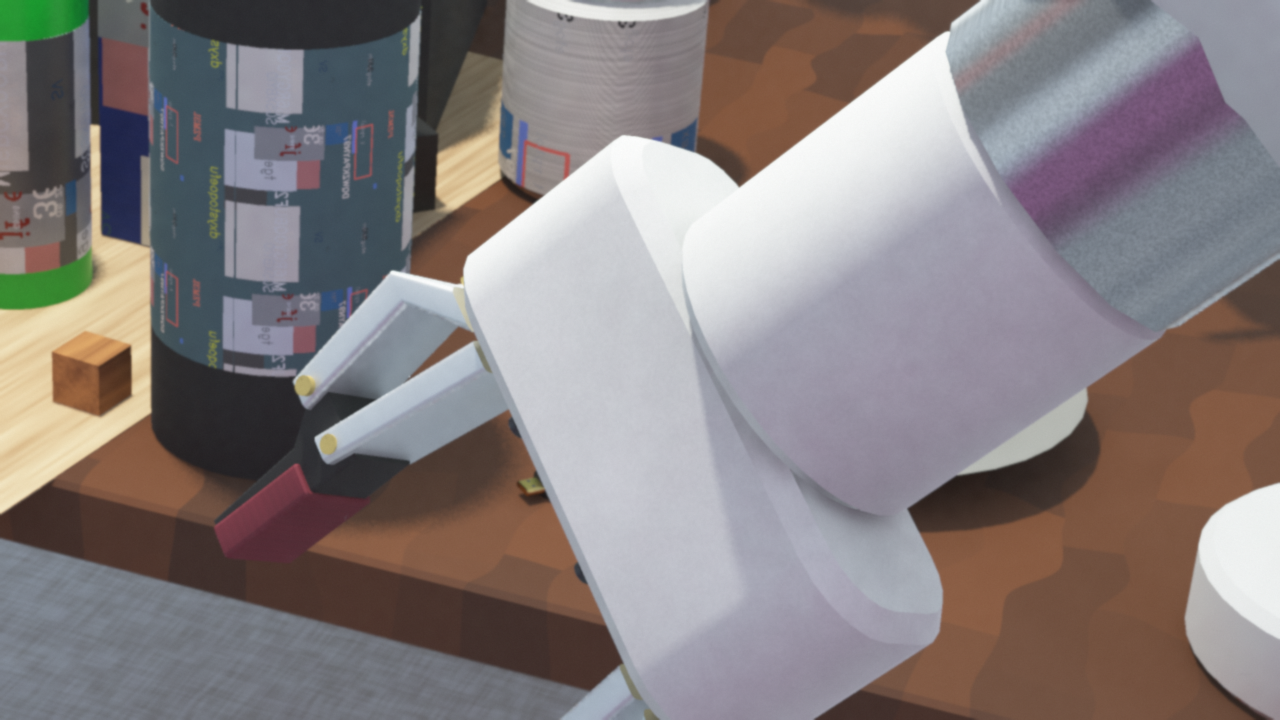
distance from camera to pixel (2, 24) (cm): 99.5
nearer item, pixel (434, 249) vs pixel (678, 306): pixel (678, 306)
depth to the block at (92, 373) (cm): 97.2
camera depth of pixel (475, 631) (cm): 90.5
3D dist the block at (92, 373) to pixel (1043, 604) (cm): 33.4
camera range to pixel (259, 407) (cm): 93.4
